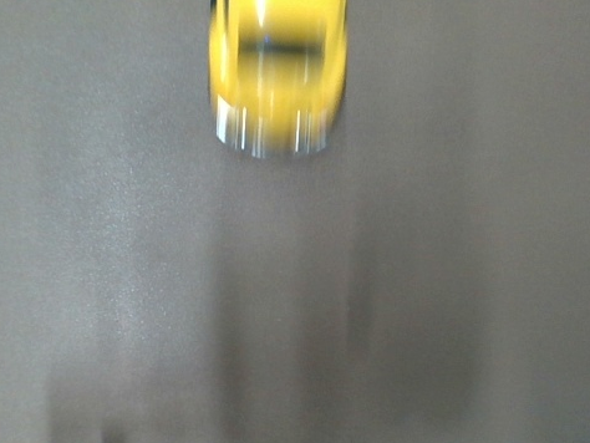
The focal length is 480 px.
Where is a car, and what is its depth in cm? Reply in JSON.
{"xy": [278, 32], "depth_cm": 13.3}
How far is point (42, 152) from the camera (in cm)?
17.1
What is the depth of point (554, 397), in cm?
18.1
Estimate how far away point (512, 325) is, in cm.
17.9
